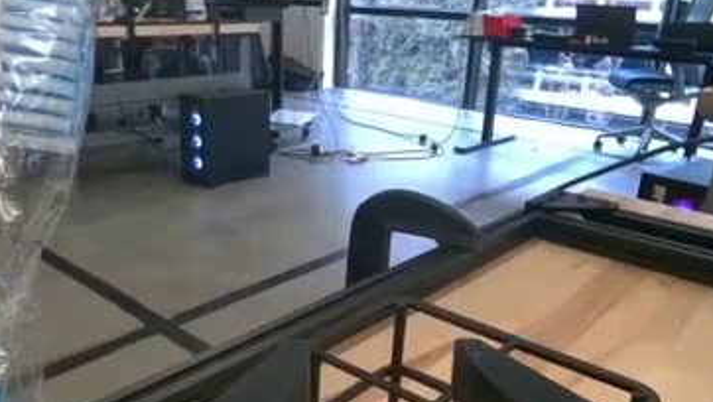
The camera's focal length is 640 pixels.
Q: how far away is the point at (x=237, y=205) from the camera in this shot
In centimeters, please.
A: 322.7 centimeters
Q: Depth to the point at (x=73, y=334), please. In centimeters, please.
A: 196.7 centimeters
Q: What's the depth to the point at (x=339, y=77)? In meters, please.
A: 5.762 meters
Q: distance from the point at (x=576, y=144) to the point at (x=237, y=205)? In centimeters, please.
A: 236.5 centimeters
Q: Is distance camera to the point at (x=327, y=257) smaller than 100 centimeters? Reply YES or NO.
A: NO
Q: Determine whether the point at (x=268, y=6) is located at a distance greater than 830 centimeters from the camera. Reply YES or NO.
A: NO
